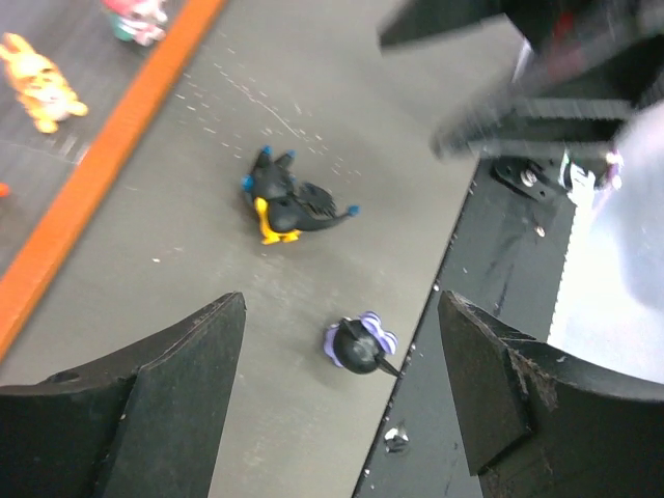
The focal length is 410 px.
The depth of point <611, 148> is 18.3 cm.
The distance from the camera to point <411, 257> is 33.6 cm.
The depth gap between point <327, 463> and the farther point <468, 104> is 13.2 cm.
Ranking point <450, 57> and point <206, 440> by depth, the farther comes out as point <450, 57>.
Measured point to point, point <206, 440> and point <327, 463> are 18.9 cm apart.
From the viewpoint of this photo, point <507, 158> is 38.8 cm away.
